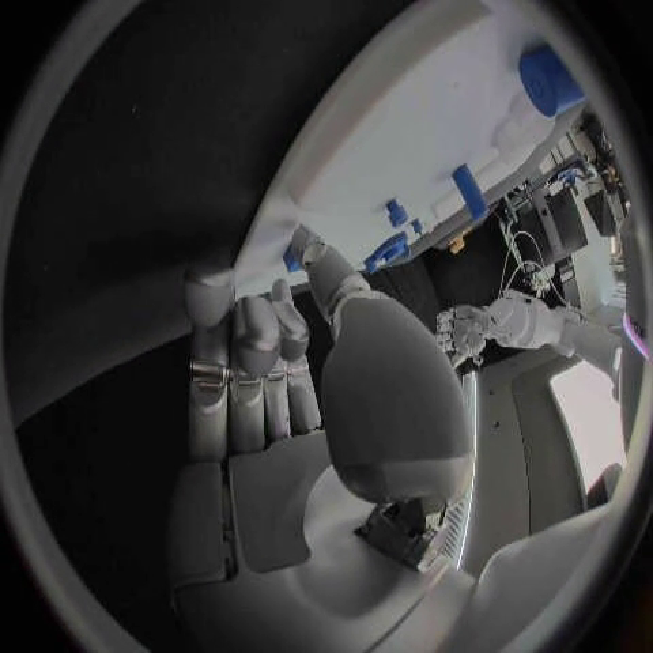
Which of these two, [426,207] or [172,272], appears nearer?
[172,272]

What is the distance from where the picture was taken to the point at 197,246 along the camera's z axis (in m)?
0.09

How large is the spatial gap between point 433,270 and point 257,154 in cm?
296.2

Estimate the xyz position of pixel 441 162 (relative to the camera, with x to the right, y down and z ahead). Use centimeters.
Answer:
(8.0, -8.8, 8.9)

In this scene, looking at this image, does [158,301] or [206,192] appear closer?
[206,192]

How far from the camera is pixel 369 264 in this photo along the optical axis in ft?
0.94

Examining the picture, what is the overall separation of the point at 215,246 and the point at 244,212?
0.03 m

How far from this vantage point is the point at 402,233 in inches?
9.51

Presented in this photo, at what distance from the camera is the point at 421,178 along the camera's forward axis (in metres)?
0.10

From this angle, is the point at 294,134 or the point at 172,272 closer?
the point at 294,134

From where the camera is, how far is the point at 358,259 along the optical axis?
264 mm

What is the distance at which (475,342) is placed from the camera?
367 mm

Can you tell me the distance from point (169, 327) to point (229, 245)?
10.1cm

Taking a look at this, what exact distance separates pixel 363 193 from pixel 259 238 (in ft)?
0.22

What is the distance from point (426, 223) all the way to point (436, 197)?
0.419 ft

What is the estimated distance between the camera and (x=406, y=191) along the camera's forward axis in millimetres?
113

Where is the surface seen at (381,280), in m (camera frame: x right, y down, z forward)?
(0.419, -0.254, 1.232)

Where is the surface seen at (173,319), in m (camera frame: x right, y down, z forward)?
(-0.135, -0.005, 0.133)

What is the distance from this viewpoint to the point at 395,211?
0.370ft

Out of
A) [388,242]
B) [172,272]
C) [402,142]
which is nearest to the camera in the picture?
[402,142]

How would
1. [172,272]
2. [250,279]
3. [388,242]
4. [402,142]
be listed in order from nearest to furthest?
1. [402,142]
2. [172,272]
3. [250,279]
4. [388,242]

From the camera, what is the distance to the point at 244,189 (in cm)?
7.7

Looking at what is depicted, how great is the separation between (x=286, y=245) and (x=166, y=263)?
0.08 metres
